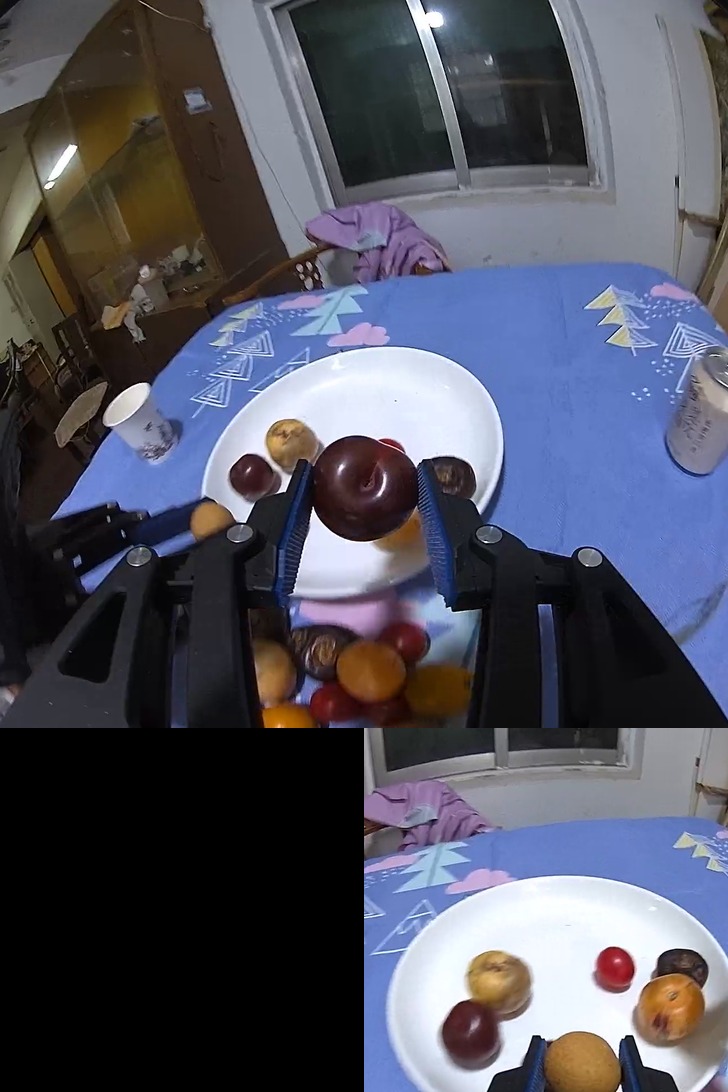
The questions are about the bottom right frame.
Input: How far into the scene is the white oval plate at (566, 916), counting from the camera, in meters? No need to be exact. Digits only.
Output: 0.31
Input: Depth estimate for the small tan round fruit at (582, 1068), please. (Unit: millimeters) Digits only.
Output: 95
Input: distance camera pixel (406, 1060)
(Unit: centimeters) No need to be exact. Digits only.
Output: 16
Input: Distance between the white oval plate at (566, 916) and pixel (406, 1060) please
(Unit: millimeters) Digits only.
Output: 200
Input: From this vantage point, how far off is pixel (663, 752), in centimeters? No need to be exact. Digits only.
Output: 124
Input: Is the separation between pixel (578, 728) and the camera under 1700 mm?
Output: yes
